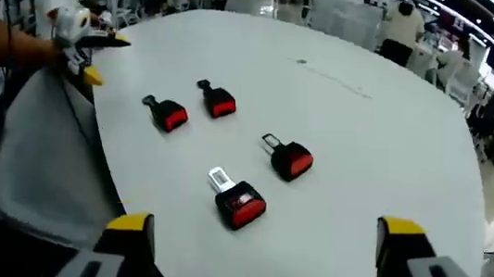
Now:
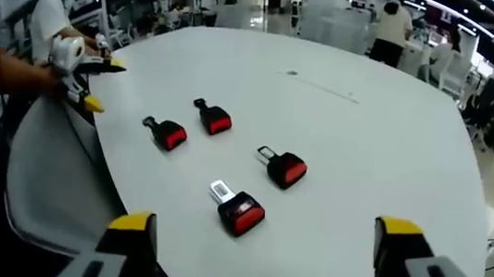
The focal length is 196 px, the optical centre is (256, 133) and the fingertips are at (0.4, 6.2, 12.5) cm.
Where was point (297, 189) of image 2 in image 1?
[301, 182]
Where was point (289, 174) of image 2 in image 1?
[295, 166]
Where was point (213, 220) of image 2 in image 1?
[210, 211]
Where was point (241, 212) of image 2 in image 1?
[241, 204]
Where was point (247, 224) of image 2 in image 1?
[246, 217]
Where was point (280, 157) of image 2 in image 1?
[285, 146]
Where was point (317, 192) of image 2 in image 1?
[322, 186]
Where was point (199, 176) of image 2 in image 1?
[198, 161]
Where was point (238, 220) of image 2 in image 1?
[238, 212]
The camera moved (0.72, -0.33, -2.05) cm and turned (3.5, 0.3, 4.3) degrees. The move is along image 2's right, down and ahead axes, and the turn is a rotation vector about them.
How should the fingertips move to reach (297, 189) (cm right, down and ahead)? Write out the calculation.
In image 1: (301, 182)
Lens distortion: small
Without the rotation = (301, 182) rotated by (-3.5, -0.3, -4.3) degrees = (305, 191)
Disparity in x = 305 − 297 = 8 px, too small to triangulate
Depth by eye ≈ 29.0 cm
Right of the camera ≈ 6.3 cm
Down from the camera ≈ 8.7 cm
From the fingertips = (right, down, depth) − fingertips = (6.3, 8.7, 29.0) − (0.4, 6.2, 12.5) = (5.9, 2.5, 16.5) cm
Would the fingertips close on that exact spot? no
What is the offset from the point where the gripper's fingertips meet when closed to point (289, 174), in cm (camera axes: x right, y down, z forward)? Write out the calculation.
In image 1: (295, 166)
Lens distortion: small
Without the rotation = (295, 166) rotated by (-3.5, -0.3, -4.3) degrees = (297, 175)
Disparity in x = 297 − 289 = 8 px, too small to triangulate
Depth by eye ≈ 28.2 cm
Right of the camera ≈ 4.9 cm
Down from the camera ≈ 6.1 cm
From the fingertips = (right, down, depth) − fingertips = (4.9, 6.1, 28.2) − (0.4, 6.2, 12.5) = (4.5, -0.1, 15.7) cm
Would the fingertips close on that exact spot? no
